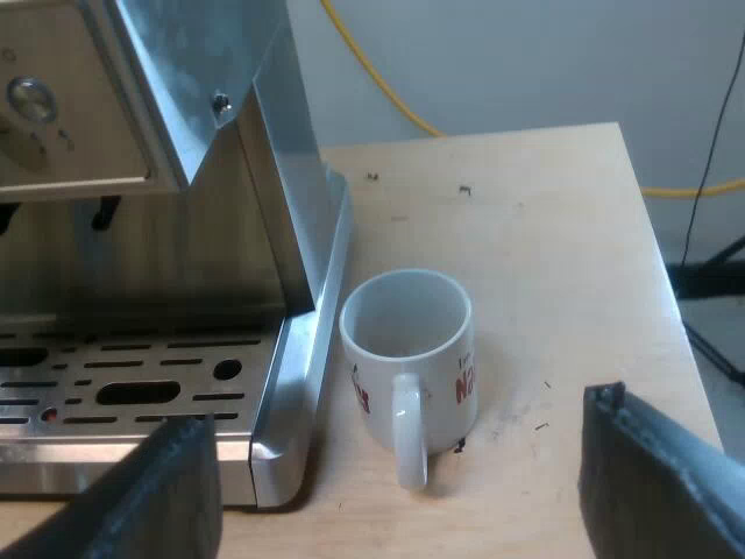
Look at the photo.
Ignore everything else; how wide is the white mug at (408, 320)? 8cm
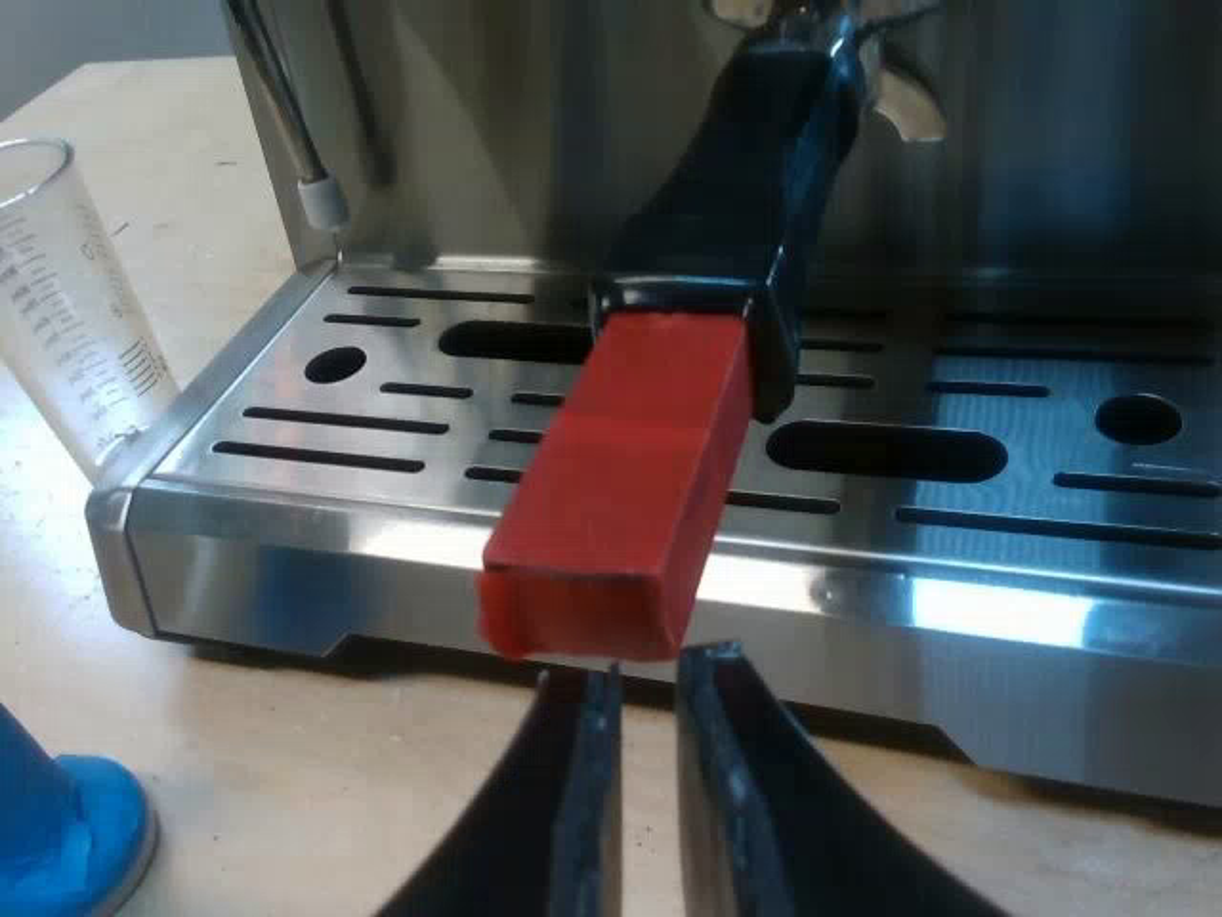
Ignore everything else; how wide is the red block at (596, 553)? 2cm
